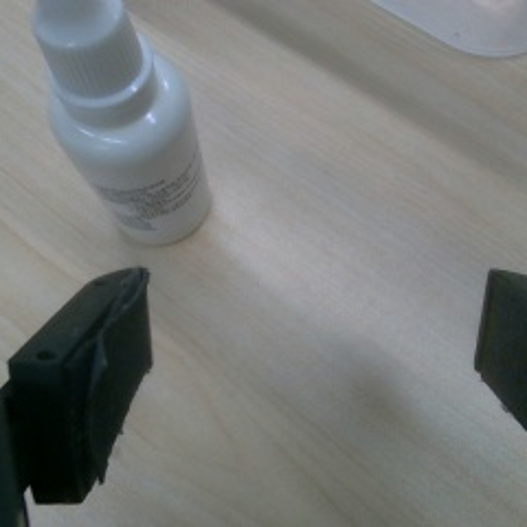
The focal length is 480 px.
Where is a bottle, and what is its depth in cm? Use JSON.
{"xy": [126, 132], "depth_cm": 9.2}
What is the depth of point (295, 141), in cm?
15.5
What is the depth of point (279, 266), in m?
0.142
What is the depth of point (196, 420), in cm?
12.8
